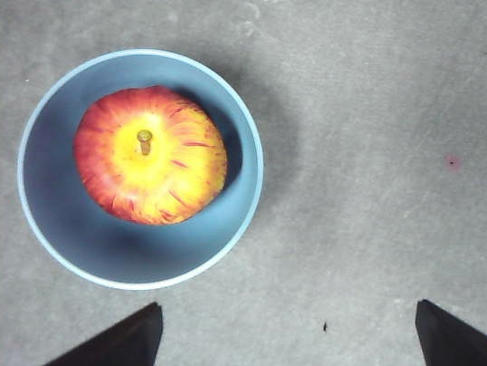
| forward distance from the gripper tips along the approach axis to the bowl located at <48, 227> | 8.1 cm |
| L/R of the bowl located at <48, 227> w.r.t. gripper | left |
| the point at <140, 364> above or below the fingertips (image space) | below |
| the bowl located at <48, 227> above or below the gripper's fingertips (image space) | above |
